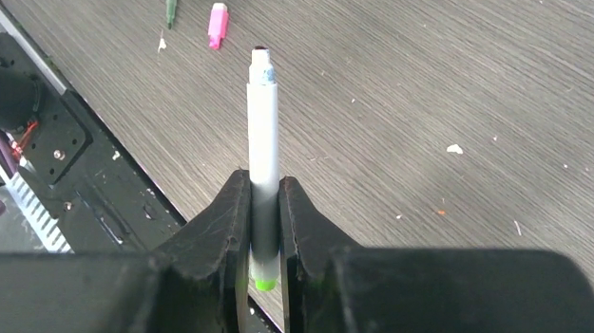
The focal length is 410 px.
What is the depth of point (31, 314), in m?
0.031
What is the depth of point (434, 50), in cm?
30.8
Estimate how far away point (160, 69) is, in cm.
39.7
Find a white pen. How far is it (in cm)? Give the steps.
Pixel: (262, 126)
Endpoints: (261, 46), (265, 290)
Span in the image = √((265 - 261)² + (290 - 46)²) = 244 px
True span ≈ 7.6 cm
Distance = focal length · true span / span in the image = 410 · 7.6 / 244 = 12.8 cm
